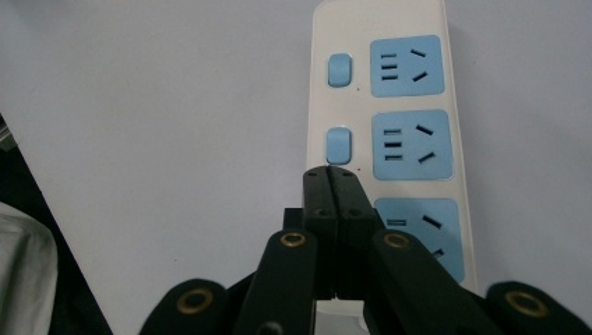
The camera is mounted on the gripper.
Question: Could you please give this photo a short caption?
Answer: Black gripper over a white power strip

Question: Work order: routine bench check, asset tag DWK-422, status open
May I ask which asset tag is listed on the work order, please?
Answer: DWK-422

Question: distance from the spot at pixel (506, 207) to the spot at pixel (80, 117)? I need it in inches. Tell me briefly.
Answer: Around 11.2 in, point to point.

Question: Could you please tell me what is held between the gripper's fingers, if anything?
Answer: Nothing visible; the fingers look closed

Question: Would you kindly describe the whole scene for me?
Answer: A white power strip with light blue sockets and switches lies on a pale grey surface. A black gripper reaches in from the bottom and covers part of the strip. At the lower left, past the edge of the surface, there is a dark area and some greyish material.

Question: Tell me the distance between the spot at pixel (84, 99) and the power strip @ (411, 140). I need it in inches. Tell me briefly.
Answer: roughly 9.3 in

